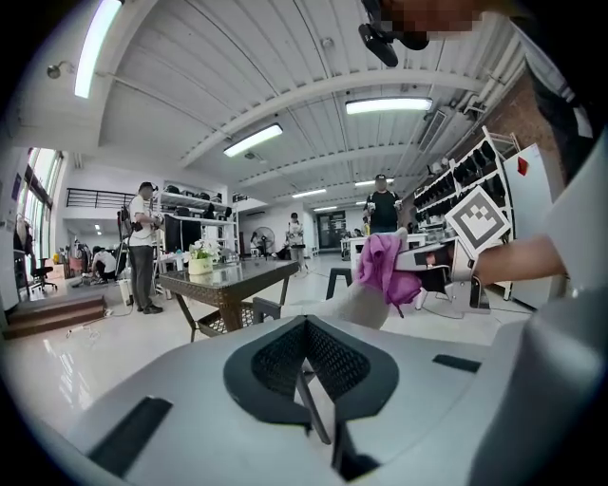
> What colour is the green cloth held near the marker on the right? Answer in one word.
Purple
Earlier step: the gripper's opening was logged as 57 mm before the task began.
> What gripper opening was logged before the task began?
The logged gripper opening was 57 mm.
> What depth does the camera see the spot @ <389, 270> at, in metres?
0.2
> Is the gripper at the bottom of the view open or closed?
Partly open
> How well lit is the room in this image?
The room is brightly lit by ceiling lights and daylight from windows on the left.
